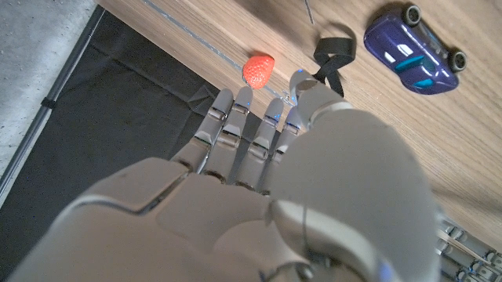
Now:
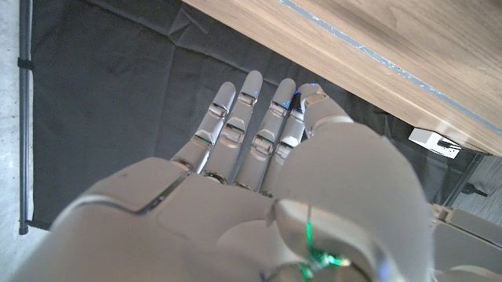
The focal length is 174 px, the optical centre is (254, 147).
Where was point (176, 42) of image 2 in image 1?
[193, 109]
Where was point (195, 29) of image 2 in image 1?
[212, 102]
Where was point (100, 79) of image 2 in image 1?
[114, 126]
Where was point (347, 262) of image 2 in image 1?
moved
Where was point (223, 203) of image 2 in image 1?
moved
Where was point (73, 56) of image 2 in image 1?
[97, 103]
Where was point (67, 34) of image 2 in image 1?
[100, 86]
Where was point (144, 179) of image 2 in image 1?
on the gripper
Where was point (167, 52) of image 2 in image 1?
[183, 114]
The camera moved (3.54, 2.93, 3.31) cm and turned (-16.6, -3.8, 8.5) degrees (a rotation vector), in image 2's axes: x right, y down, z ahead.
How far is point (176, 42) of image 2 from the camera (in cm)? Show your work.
Same point in image 1: (193, 109)
Lens distortion: small, but non-square pixels can throw off triangulation
Estimated depth ~ 51.5 cm
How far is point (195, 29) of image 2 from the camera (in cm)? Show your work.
Same point in image 1: (212, 102)
Lens distortion: small, but non-square pixels can throw off triangulation
Estimated depth ~ 51.2 cm
